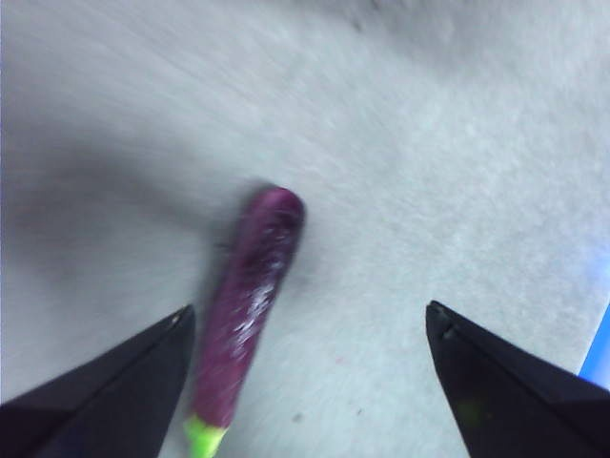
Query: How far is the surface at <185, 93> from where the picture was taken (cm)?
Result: 31.0
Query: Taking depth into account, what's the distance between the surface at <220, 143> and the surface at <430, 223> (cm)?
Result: 15.8
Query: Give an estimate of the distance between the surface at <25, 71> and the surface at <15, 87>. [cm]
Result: 1.4
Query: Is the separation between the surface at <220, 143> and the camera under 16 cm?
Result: Nope.
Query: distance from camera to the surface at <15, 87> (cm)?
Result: 30.5
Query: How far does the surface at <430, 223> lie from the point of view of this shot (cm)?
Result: 30.3
